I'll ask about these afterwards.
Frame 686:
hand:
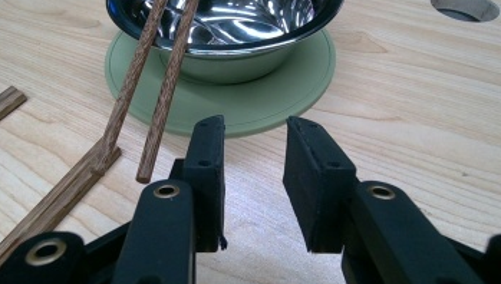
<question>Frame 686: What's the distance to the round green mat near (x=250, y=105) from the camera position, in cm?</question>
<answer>About 18.6 centimeters.</answer>
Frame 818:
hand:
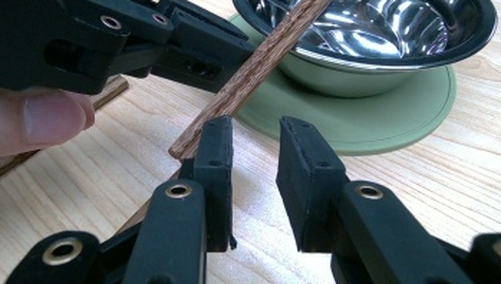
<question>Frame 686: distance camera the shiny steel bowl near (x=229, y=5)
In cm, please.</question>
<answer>About 22.6 centimeters.</answer>
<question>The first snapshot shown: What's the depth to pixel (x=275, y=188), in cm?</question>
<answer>About 15.8 centimeters.</answer>
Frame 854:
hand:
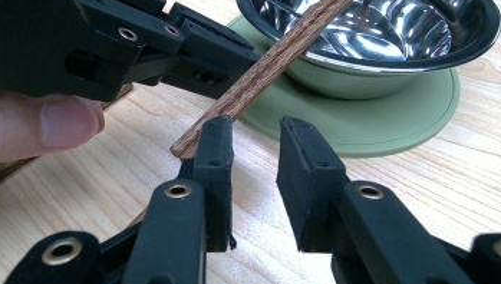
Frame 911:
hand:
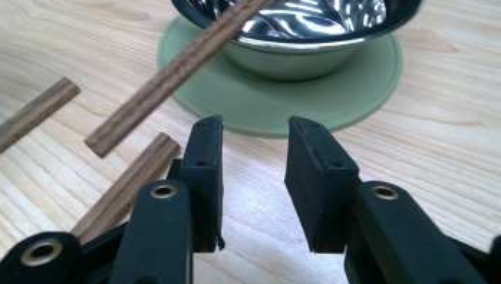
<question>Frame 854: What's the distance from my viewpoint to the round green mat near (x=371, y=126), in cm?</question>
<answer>About 17.7 centimeters.</answer>
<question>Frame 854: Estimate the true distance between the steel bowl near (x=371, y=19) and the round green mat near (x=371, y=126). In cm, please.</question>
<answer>About 8.3 centimeters.</answer>
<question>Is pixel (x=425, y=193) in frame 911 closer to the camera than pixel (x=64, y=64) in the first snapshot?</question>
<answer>Yes.</answer>
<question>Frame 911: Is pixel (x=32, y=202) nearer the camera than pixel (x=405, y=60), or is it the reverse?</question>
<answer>Pixel (x=32, y=202).</answer>
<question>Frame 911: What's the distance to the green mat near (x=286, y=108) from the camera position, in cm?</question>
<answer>About 17.5 centimeters.</answer>
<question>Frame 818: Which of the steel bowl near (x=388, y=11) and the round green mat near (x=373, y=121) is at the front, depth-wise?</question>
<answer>The round green mat.</answer>
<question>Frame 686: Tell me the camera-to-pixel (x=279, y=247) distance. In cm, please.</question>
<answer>About 14.0 centimeters.</answer>
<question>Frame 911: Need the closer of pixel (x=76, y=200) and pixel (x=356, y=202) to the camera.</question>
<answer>Pixel (x=356, y=202).</answer>
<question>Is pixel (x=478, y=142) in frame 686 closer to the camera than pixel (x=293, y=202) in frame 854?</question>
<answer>No.</answer>
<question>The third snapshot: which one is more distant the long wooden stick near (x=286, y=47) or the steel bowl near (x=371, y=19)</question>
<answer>The steel bowl.</answer>
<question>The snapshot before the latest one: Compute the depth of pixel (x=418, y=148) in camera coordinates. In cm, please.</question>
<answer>About 17.4 centimeters.</answer>
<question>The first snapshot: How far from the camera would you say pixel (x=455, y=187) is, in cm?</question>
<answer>About 16.0 centimeters.</answer>
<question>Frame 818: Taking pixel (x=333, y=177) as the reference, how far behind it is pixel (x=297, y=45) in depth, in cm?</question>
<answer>About 6.9 centimeters.</answer>
